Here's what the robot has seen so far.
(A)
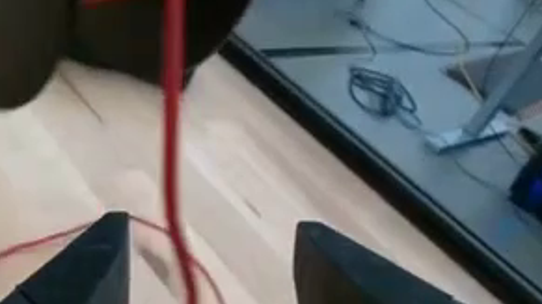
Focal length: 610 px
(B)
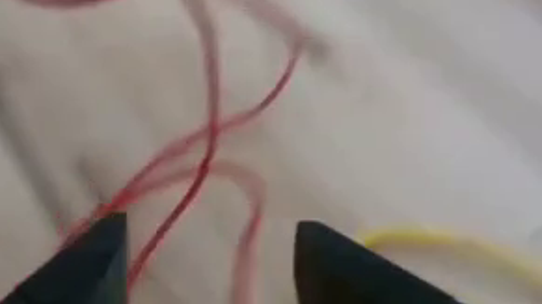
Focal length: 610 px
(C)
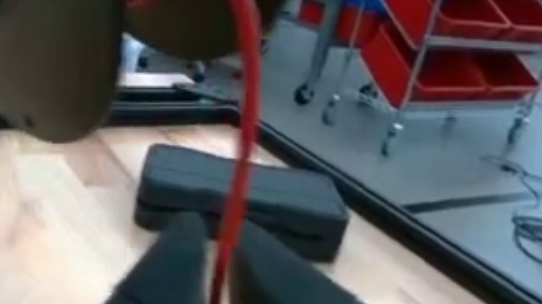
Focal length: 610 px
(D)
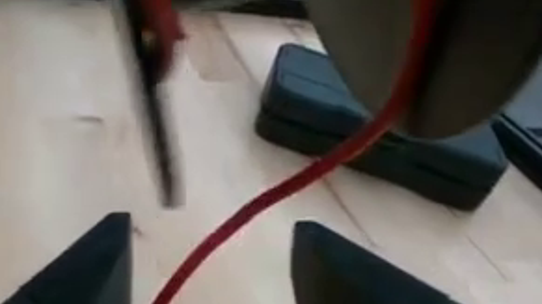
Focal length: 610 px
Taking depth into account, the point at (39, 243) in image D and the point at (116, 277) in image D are 0.21m apart.
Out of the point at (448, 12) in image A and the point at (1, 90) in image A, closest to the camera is the point at (1, 90) in image A.
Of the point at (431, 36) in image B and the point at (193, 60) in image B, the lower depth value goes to the point at (193, 60) in image B.
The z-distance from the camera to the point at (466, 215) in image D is 0.42m.
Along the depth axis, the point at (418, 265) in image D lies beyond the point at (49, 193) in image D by 0.06m.
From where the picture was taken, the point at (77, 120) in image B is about 0.20m away.
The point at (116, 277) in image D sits 0.08m from the camera.
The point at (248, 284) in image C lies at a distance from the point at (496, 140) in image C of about 3.88m.
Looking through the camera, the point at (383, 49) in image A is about 3.30m away.
